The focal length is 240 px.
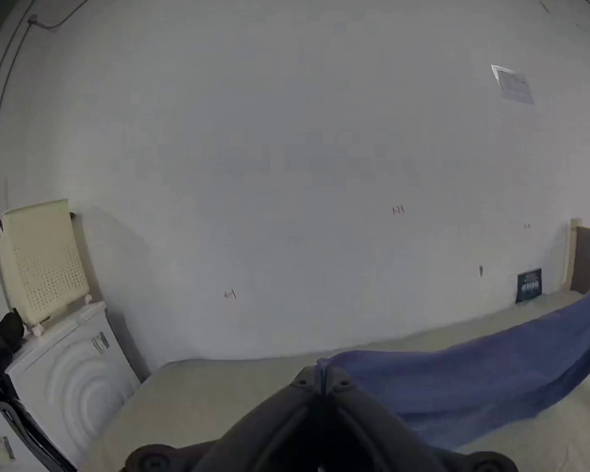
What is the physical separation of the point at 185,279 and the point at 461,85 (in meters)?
1.32

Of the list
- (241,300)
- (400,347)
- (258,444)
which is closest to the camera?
(258,444)

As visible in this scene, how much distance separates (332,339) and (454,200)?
690mm

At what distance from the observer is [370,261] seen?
796 mm

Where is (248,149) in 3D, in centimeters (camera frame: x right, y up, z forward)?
(-16.3, 29.9, 79.4)

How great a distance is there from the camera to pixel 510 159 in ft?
2.24

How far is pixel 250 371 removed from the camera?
77.5cm

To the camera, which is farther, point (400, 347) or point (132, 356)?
point (132, 356)

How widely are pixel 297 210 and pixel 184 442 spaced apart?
79.1cm

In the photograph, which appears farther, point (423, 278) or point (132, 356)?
point (132, 356)

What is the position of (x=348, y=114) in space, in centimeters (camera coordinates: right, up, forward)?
(16.6, 41.5, 74.4)

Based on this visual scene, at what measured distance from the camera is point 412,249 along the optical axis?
77.6cm

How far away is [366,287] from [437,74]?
86.6cm

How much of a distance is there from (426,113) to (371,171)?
0.31 meters

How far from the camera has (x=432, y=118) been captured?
2.326 ft

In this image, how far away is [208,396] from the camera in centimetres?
65.1

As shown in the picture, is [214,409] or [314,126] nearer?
[214,409]

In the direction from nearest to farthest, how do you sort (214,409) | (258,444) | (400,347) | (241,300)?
(258,444) → (214,409) → (400,347) → (241,300)

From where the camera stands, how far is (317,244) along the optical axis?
2.658 ft

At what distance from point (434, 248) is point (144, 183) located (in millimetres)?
1137

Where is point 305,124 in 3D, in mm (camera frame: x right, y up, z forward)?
(27, 376, 763)

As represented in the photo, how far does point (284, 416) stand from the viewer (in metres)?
0.07

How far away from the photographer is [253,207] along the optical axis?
2.687ft
